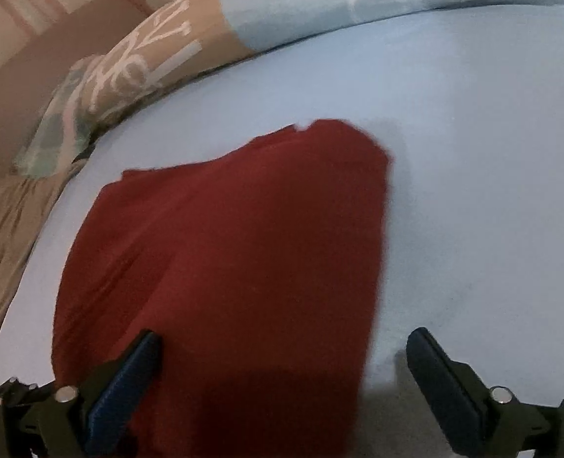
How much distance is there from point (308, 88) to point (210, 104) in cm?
18.3

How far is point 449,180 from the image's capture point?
169mm

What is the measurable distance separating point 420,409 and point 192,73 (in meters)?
0.647

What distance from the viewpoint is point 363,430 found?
4.46 inches

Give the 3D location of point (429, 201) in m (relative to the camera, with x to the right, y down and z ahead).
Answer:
(0.089, -0.018, 0.169)

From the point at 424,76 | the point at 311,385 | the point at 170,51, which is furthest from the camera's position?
the point at 170,51

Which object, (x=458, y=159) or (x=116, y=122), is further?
(x=116, y=122)

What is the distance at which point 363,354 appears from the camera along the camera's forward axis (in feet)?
0.422

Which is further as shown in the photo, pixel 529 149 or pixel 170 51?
pixel 170 51

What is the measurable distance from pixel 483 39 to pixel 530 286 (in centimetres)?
30.0

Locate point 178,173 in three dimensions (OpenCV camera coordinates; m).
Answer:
(-0.076, -0.042, 0.215)

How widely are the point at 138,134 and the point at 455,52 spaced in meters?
0.555

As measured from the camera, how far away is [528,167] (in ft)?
0.473

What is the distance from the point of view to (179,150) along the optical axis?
0.380 m

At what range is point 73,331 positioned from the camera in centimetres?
14.6

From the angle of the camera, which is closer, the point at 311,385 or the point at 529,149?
the point at 311,385

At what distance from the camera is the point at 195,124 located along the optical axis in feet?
1.341

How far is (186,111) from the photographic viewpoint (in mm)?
472

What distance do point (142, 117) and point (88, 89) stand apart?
0.277 meters

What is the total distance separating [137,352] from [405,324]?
12.1cm

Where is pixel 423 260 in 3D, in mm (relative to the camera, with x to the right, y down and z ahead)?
(76, 16, 150)

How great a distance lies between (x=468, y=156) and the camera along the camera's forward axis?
17.1cm

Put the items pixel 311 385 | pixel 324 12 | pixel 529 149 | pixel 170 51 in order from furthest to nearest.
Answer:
pixel 170 51, pixel 324 12, pixel 529 149, pixel 311 385
